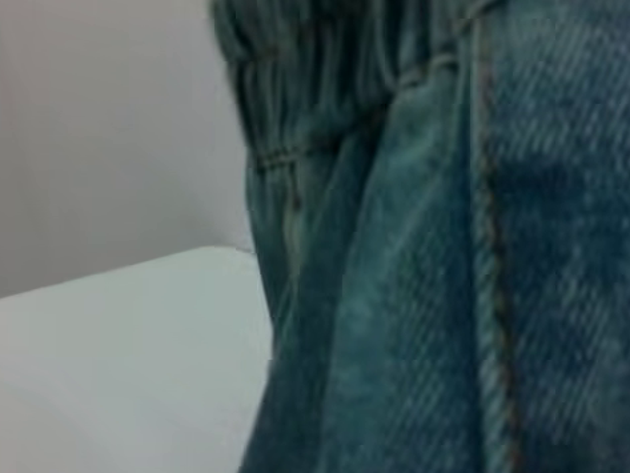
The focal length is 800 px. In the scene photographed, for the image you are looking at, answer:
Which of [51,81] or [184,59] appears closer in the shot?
[184,59]

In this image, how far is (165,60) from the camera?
0.627 meters

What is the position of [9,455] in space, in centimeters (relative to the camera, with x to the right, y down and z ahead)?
(-15.8, 11.3, 41.8)

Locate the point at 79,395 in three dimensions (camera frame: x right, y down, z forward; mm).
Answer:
(-140, 94, 478)

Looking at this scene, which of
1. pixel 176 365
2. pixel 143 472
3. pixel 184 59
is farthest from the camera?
pixel 184 59

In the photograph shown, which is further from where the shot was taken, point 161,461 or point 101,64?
point 101,64

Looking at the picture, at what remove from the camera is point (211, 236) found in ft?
2.197

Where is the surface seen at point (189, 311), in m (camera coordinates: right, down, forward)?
(-0.091, 0.054, 0.581)

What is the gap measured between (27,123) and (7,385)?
338 mm

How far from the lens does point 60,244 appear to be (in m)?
0.792

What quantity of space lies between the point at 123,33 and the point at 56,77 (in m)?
0.099

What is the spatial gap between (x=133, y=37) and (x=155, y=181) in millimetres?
118

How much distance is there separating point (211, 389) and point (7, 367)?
140 mm

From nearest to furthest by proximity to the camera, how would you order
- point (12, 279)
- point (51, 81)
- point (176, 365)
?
point (176, 365) < point (51, 81) < point (12, 279)

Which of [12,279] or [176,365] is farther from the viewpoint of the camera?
[12,279]

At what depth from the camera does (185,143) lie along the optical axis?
0.648 metres

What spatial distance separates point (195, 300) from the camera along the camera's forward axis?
59.9 cm

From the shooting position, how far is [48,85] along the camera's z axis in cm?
71.9

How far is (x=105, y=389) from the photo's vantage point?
482 millimetres

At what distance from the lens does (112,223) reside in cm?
73.5

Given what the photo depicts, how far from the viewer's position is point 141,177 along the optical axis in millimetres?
690

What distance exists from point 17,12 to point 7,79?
0.224 ft

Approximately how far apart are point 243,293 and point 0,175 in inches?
13.64
